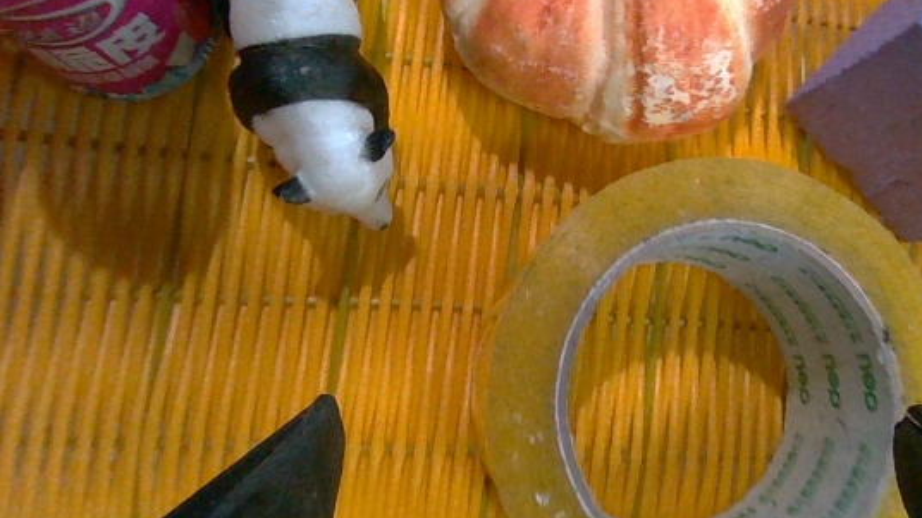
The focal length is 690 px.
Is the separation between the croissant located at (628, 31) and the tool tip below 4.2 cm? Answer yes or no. no
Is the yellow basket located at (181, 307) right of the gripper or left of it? left
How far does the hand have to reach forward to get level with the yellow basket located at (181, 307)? 7.3 cm
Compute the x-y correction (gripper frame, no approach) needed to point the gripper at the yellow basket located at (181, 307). left: 10.4 cm / down: 2.5 cm
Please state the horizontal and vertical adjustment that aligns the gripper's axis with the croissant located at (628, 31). right: 1.0 cm / up: 4.0 cm
